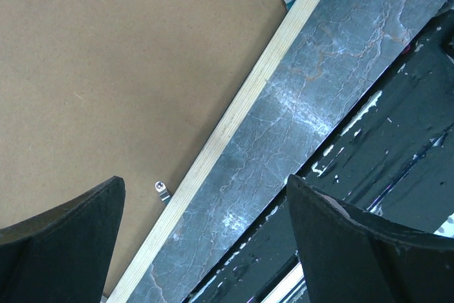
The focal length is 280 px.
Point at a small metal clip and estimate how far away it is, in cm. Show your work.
Pixel: (162, 191)
Edge pixels: (157, 182), (168, 201)
Apparent span = √((168 − 157)² + (201 − 182)²) = 22 px
Physical span ≈ 1.9 cm
Distance from the camera = focal length × physical span / apparent span = 280 × 1.9 / 22 = 24.2 cm
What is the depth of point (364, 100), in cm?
22.4
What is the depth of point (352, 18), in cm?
21.5
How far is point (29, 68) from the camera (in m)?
0.233
